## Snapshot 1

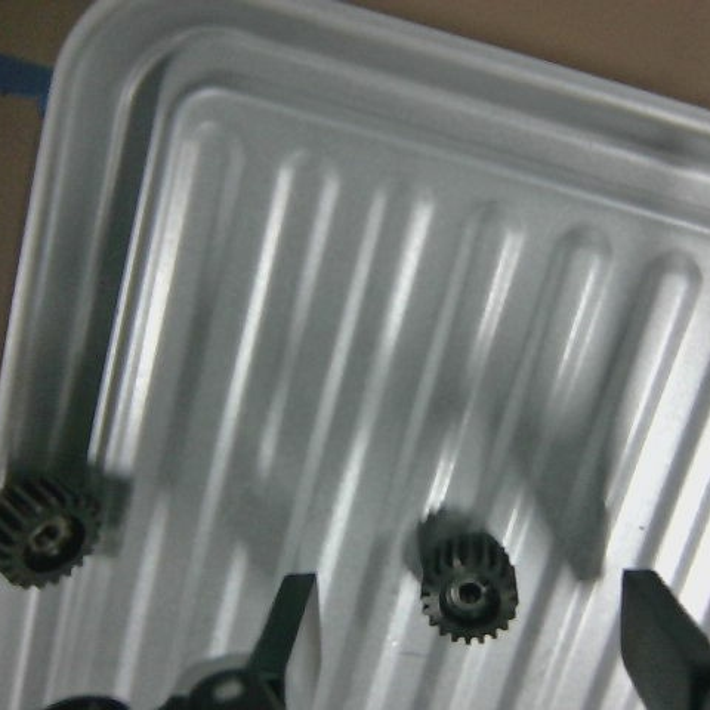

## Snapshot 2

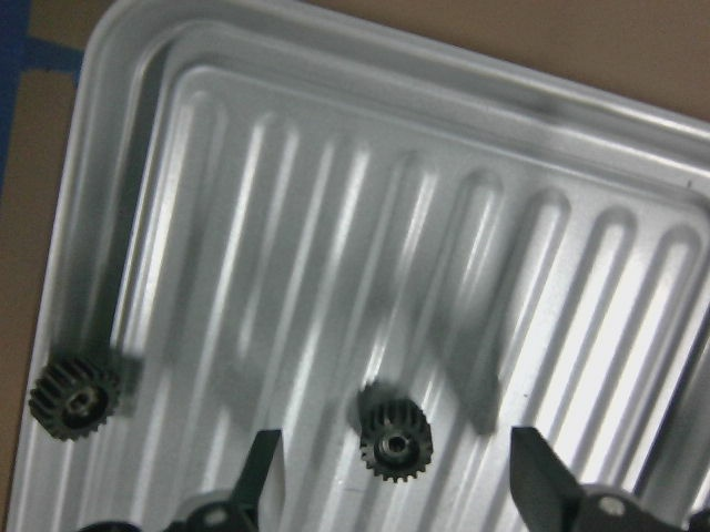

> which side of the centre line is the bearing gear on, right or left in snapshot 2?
Left
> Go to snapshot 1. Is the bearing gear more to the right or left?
Left
